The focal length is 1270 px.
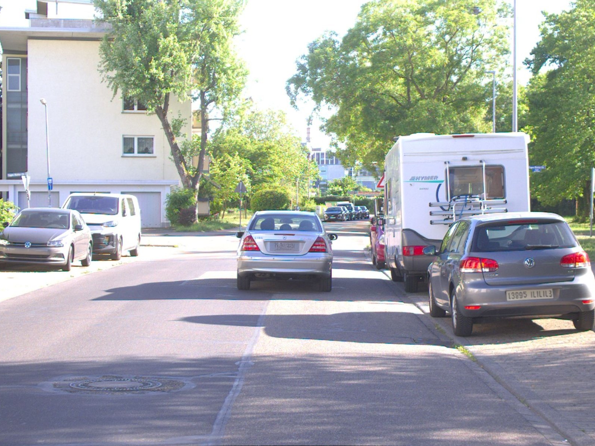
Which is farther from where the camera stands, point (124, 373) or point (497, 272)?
point (497, 272)

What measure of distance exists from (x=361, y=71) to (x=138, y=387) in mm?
57948

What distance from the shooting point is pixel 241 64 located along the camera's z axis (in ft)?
251

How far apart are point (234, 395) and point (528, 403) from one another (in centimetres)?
247

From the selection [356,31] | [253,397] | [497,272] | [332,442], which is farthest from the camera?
[356,31]

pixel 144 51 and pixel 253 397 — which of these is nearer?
pixel 253 397

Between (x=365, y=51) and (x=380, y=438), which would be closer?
(x=380, y=438)

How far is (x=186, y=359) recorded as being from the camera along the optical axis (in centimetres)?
1280

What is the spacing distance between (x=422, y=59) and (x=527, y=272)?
5692 centimetres

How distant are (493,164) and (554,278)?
22.3 ft

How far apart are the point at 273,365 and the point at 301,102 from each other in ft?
196

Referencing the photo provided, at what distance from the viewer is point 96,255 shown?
31.3 metres

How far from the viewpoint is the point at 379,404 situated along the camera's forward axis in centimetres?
1016

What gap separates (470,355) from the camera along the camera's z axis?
1408 cm

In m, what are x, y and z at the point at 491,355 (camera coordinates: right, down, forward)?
(2.13, 1.45, 14.01)

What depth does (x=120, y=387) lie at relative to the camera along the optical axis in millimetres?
10958

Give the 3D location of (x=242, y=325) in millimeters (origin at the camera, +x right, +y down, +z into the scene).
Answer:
(-704, 1296, 16204)

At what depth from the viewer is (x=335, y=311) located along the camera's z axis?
1878 cm

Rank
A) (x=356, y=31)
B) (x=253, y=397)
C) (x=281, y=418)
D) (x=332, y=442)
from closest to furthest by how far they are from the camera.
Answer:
(x=332, y=442)
(x=281, y=418)
(x=253, y=397)
(x=356, y=31)

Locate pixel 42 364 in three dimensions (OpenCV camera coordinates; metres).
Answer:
(-2.50, 1.39, 12.52)

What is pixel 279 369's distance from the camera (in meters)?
12.1

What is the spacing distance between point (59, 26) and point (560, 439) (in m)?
72.5

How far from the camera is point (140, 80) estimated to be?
74.2 metres
